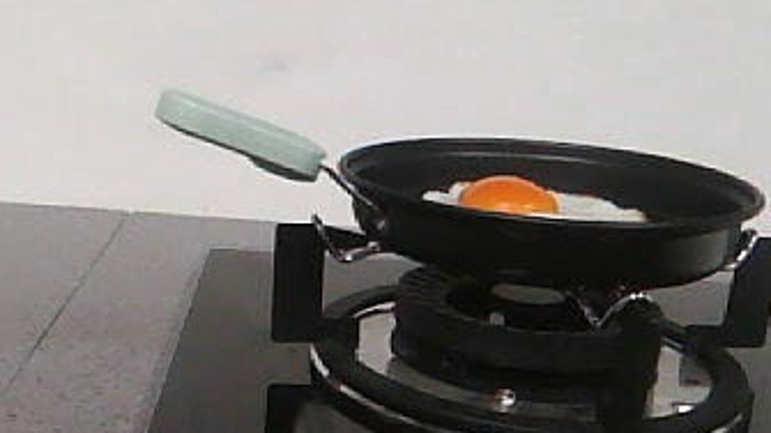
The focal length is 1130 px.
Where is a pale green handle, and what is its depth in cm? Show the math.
Location: (238, 130)
Edge pixels: (158, 106), (324, 168)
Apparent size = sqrt((324 - 158)^2 + (168 - 106)^2) = 177 px
Real size ≈ 6.3 cm
Distance from the camera = focal length * real size / apparent size = 1130 * 6.3 / 177 = 40.2 cm
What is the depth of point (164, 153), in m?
0.737
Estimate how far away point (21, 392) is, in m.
0.439
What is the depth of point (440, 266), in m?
0.409
